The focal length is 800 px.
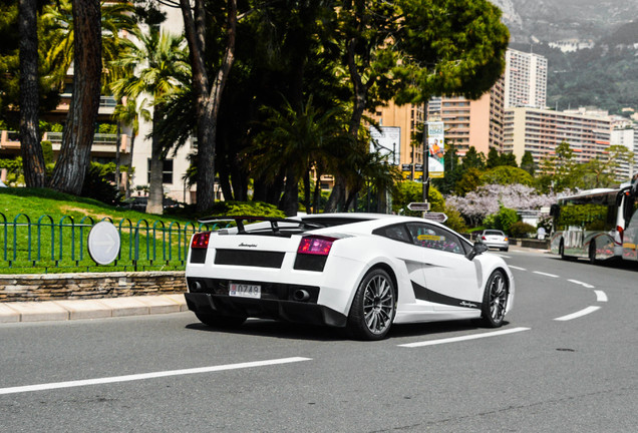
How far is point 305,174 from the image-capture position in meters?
23.0

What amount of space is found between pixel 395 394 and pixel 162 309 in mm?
5964

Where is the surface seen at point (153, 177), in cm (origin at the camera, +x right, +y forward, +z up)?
(-845, 4116, 198)

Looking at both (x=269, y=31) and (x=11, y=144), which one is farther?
(x=11, y=144)

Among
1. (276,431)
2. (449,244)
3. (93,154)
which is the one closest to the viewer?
(276,431)

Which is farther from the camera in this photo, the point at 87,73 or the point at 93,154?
the point at 93,154

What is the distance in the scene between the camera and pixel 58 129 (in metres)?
77.4

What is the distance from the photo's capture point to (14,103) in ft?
110

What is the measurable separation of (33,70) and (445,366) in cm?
1625

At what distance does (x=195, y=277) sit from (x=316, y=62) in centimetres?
2265

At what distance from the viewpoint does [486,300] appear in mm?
10055

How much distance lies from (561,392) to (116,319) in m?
6.06

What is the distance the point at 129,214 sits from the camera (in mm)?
18344

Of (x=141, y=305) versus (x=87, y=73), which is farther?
(x=87, y=73)

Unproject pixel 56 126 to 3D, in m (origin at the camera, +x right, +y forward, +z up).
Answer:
(-25.28, 77.50, 8.65)

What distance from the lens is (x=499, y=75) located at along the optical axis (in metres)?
30.5

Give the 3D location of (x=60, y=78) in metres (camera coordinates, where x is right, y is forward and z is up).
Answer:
(-13.86, 43.16, 7.40)

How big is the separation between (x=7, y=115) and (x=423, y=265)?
105 ft

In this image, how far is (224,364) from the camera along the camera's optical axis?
22.0 ft

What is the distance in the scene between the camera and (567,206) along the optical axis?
117 ft

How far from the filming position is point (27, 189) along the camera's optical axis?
18.0 m

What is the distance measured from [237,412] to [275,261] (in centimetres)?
324

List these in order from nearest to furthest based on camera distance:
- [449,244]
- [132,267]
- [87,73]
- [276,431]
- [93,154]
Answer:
[276,431] < [449,244] < [132,267] < [87,73] < [93,154]
